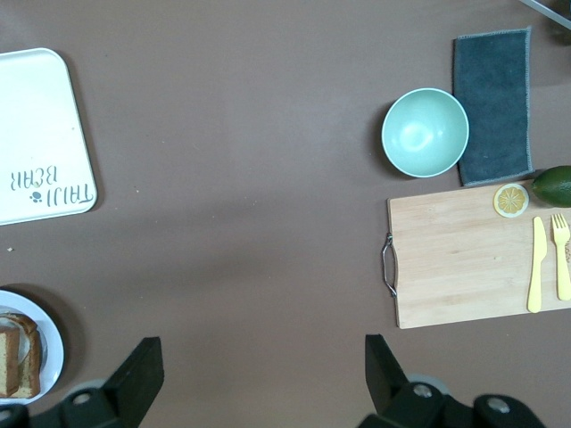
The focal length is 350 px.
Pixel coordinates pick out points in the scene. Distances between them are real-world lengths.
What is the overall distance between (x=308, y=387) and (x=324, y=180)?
386mm

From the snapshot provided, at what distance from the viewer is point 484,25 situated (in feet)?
1.81

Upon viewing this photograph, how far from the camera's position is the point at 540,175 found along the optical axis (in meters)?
0.55

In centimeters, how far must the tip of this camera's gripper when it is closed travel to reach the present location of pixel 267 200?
43.6

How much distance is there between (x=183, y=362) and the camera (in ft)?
2.08

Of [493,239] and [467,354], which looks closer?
[493,239]

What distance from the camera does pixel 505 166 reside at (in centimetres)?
58.1

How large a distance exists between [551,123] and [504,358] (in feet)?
1.40

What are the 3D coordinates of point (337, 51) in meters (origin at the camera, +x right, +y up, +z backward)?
(0.081, 0.265, -0.555)

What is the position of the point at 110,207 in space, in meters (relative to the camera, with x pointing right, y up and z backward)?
(-0.305, 0.014, -0.590)

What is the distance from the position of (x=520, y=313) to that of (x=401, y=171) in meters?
0.34

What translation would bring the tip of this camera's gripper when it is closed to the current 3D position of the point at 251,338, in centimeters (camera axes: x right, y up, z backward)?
(-5.5, -16.4, -46.4)

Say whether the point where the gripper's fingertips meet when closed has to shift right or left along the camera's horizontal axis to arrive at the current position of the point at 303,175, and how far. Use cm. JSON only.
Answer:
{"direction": "right", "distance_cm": 3.8}

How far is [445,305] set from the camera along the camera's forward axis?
23.99 inches

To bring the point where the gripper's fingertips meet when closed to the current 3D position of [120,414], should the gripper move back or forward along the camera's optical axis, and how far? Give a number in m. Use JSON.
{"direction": "back", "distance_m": 0.052}

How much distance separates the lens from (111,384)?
0.11 metres

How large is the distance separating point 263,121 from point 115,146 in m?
0.25

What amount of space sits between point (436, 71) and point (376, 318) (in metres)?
0.43

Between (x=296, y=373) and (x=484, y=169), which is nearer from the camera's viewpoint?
(x=484, y=169)

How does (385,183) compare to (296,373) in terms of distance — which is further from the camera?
(296,373)

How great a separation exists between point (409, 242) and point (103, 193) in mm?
531

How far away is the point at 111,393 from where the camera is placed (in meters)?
0.11

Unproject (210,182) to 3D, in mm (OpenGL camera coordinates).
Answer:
(-131, 56, -585)

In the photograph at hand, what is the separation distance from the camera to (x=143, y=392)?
0.421 ft

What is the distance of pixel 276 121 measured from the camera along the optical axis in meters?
0.57
